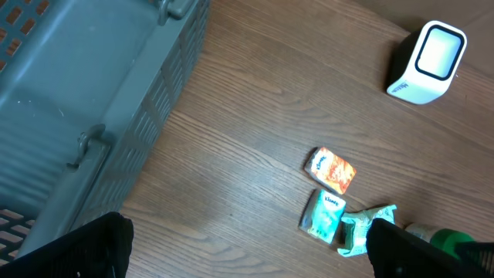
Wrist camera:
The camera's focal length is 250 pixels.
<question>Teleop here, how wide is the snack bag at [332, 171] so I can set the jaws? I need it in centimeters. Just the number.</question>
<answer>5.3</answer>
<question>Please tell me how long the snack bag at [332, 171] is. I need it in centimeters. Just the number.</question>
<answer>7.8</answer>
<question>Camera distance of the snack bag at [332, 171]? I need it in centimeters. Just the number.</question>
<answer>42.2</answer>
